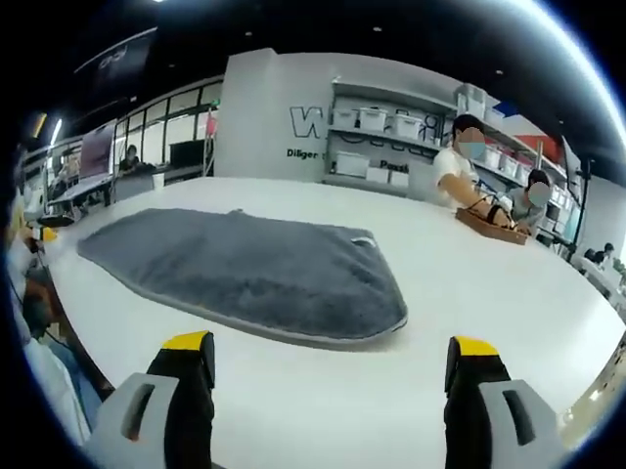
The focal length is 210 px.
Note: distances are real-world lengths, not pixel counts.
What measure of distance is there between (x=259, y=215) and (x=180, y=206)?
319 mm

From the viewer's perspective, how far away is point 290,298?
0.804 feet

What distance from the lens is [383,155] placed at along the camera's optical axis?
2.547m

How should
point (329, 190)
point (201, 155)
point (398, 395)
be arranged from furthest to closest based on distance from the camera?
point (201, 155), point (329, 190), point (398, 395)

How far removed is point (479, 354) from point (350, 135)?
9.437 ft

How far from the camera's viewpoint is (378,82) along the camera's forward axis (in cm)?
212.9

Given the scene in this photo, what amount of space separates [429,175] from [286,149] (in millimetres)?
2120

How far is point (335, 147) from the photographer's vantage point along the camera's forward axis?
2.596 m

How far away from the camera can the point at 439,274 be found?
35.0 cm

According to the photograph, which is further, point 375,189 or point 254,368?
point 375,189

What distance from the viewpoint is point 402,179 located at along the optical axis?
2.283 meters

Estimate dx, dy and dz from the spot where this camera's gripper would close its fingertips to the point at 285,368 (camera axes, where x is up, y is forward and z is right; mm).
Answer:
(-59, 33, -46)

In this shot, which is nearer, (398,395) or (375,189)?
(398,395)

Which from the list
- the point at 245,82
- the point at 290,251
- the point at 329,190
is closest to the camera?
the point at 290,251

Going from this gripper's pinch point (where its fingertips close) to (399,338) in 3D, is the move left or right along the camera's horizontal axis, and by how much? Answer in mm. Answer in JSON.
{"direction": "right", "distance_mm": 74}

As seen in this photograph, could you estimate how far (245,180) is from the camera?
3.752ft

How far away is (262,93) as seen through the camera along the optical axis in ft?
7.497

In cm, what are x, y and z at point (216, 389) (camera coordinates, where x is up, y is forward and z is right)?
(-12.4, 12.5, -9.0)

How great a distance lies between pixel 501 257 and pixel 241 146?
3.135 meters

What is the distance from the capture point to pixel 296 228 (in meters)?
0.461

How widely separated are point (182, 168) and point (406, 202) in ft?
9.044

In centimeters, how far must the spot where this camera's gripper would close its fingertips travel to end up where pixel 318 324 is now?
9.1

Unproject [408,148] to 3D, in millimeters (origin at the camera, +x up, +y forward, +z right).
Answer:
(1303, 2445, 1157)

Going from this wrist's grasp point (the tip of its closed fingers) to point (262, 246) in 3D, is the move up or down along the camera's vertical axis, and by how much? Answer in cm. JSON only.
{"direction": "up", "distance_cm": 4.9}

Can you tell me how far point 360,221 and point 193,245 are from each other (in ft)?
1.458

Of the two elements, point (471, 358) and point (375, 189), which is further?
point (375, 189)

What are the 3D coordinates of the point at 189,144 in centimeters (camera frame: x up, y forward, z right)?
(184.7, 292.0, -249.7)
